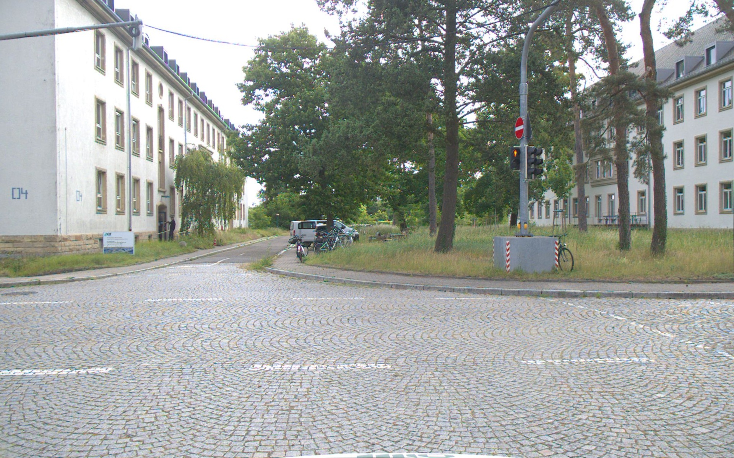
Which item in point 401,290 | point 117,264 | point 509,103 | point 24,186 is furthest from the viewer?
point 24,186

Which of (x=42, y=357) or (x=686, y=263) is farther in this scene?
(x=686, y=263)

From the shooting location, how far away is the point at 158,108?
43.0m

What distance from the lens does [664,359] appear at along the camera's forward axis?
6.93 m

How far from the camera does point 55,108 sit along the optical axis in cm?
2673

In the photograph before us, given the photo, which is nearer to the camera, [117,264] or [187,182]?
[117,264]

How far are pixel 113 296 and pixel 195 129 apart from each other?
147 feet

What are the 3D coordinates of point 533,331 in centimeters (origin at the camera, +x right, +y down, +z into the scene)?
(224, 141, 863)

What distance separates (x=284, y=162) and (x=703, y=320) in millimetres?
28663

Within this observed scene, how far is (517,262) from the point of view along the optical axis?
16567mm

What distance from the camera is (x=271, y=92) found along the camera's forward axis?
3688 cm

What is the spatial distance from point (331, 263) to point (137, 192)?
21.7m

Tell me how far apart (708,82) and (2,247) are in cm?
4647

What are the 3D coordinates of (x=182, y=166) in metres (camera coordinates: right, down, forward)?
(-13.93, -4.06, 45.04)

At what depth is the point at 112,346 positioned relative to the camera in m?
7.83

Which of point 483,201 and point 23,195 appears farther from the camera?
point 483,201

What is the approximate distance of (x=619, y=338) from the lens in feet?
26.6

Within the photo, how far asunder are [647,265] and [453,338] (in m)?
11.2

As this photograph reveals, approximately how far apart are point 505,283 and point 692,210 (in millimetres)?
38913

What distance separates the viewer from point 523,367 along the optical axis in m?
6.71

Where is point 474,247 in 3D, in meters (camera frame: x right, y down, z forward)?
(4.05, 0.83, 24.52)

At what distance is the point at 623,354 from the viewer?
719 cm

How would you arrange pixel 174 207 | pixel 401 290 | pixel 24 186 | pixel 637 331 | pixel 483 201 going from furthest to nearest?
1. pixel 483 201
2. pixel 174 207
3. pixel 24 186
4. pixel 401 290
5. pixel 637 331
